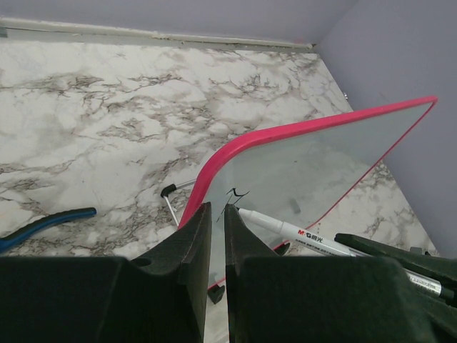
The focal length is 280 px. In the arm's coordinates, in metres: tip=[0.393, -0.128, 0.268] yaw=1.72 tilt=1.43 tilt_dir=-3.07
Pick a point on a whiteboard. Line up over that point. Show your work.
Whiteboard: pixel (289, 173)
Where the gripper would land: (125, 282)
Gap right in the image ≈ 0.060 m
Gap up in the image ≈ 0.045 m
Image right, in the arm's axes = (cos(yaw), sin(yaw)) = (cos(1.72), sin(1.72)) = (-0.149, 0.989)
Image up, in the arm's axes = (-sin(yaw), cos(yaw)) = (-0.989, -0.149)
Move = gap right × image right + gap up × image up = 0.060 × (-0.149, 0.989) + 0.045 × (-0.989, -0.149) = (-0.053, 0.053) m
Target = tip + move = (0.393, -0.128) + (-0.053, 0.053) = (0.340, -0.075) m
Length of the move = √((-0.053)² + 0.053²) = 0.075 m
Lined up already (within 0.02 m)? 0.075 ≥ 0.02, so no
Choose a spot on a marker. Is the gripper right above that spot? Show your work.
Marker: pixel (330, 248)
Where the gripper would land: (125, 282)
Gap right in the image ≈ 0.072 m
Gap up in the image ≈ -0.013 m (as if seen from straight overhead; perspective puts the point's pixel above the landing spot)
Image right, in the arm's axes = (cos(yaw), sin(yaw)) = (cos(1.72), sin(1.72)) = (-0.149, 0.989)
Image up, in the arm's axes = (-sin(yaw), cos(yaw)) = (-0.989, -0.149)
Move = gap right × image right + gap up × image up = 0.072 × (-0.149, 0.989) + (-0.013) × (-0.989, -0.149) = (0.002, 0.073) m
Target = tip + move = (0.393, -0.128) + (0.002, 0.073) = (0.395, -0.055) m
Length of the move = √(0.002² + 0.073²) = 0.073 m
Lined up (within 0.02 m)? 0.073 ≥ 0.02, so no
